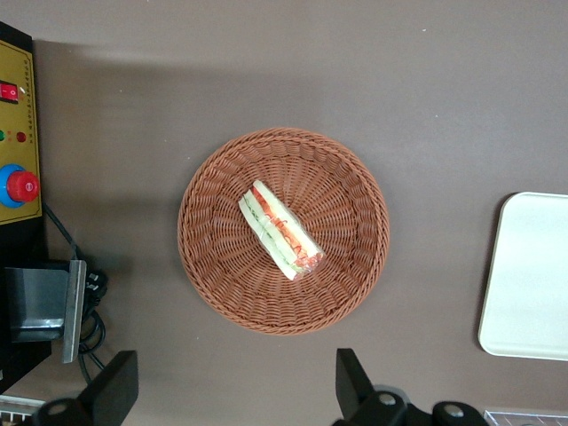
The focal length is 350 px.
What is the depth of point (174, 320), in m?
0.555
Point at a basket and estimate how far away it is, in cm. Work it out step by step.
Pixel: (213, 283)
Endpoints: (177, 231), (389, 231)
Size in pixels = 389 − 177 = 212 px
Real size ≈ 29.1 cm
Depth = focal length × real size / size in pixels = 350 × 29.1 / 212 = 48.0 cm
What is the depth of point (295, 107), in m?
0.502
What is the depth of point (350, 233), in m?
0.517
